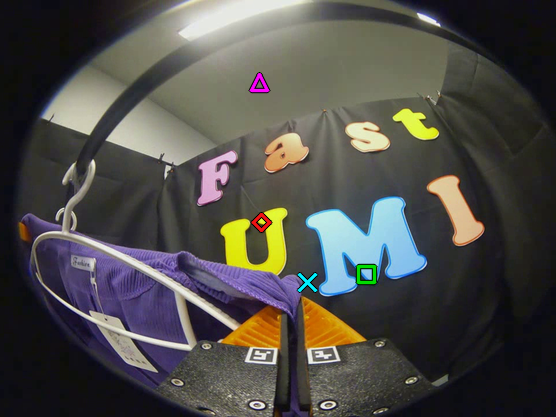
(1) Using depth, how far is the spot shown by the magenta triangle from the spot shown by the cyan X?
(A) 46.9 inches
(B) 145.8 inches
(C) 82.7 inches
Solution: (C)
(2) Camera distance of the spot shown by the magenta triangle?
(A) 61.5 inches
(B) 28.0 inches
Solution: (A)
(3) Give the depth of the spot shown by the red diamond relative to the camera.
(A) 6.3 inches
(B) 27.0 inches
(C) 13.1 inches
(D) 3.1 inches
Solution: (B)
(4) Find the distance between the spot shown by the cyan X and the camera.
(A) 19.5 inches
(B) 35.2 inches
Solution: (A)
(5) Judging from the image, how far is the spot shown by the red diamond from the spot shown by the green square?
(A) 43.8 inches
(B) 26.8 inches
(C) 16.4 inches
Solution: (C)
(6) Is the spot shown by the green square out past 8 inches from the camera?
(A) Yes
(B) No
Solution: (A)
